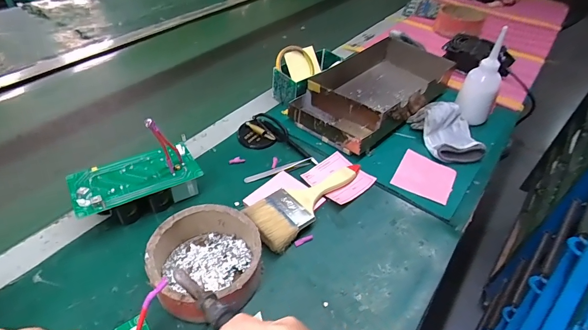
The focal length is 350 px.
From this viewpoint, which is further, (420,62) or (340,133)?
(420,62)

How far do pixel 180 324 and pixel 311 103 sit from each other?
42.2cm

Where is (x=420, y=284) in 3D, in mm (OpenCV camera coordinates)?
(151, 144, 415)

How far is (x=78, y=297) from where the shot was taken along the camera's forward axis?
15.36 inches

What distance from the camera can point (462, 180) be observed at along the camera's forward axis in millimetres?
540

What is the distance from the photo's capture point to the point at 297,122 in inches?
24.58

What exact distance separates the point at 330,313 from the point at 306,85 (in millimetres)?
394

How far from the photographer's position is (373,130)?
0.573m

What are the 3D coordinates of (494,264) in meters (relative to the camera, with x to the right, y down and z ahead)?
(0.729, 0.362, 1.264)

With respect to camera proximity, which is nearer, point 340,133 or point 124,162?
point 124,162

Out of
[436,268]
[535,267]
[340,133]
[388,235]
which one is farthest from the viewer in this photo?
[535,267]

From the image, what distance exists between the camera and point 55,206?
1.608 feet

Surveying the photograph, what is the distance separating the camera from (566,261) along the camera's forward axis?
0.576 meters

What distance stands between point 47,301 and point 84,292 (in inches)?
1.44

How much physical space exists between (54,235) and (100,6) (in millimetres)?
832

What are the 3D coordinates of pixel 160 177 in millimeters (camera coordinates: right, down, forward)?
(-176, 17, 458)

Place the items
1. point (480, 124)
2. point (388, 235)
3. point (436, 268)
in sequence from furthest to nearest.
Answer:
point (480, 124) → point (388, 235) → point (436, 268)

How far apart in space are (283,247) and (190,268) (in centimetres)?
11.3

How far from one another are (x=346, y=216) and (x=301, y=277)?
4.50 inches

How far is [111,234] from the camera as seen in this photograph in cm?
45.6

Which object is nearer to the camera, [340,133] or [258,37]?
[340,133]

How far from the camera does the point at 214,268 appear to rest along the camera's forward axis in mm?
410

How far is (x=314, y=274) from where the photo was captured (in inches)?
16.65
